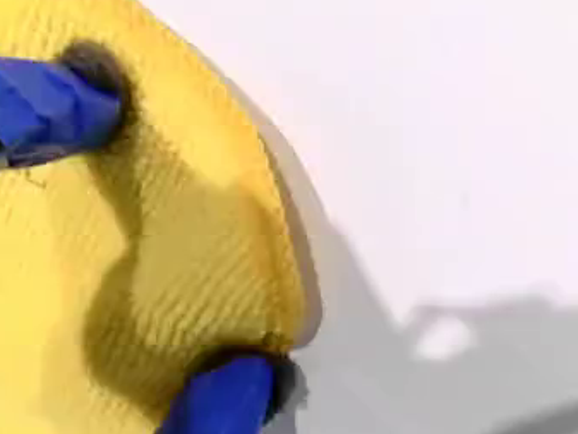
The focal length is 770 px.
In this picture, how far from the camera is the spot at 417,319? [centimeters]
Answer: 11.2 cm
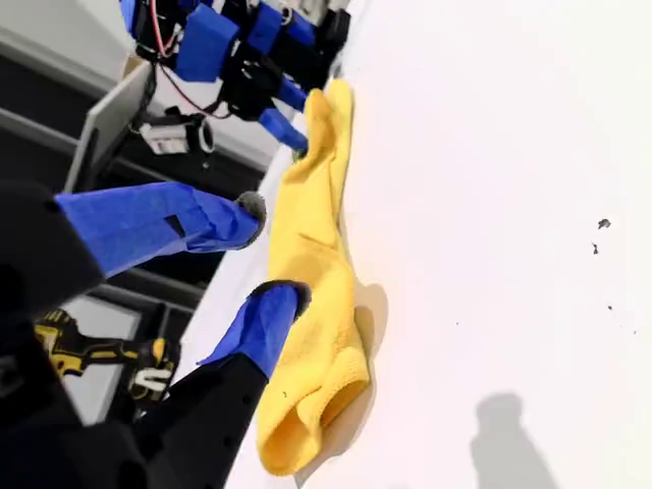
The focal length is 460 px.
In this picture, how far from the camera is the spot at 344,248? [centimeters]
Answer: 34.2 cm
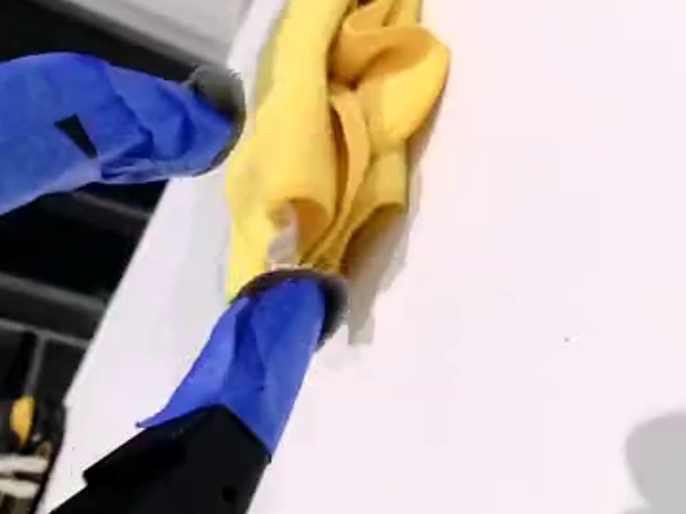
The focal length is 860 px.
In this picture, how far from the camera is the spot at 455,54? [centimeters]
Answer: 31.3 cm
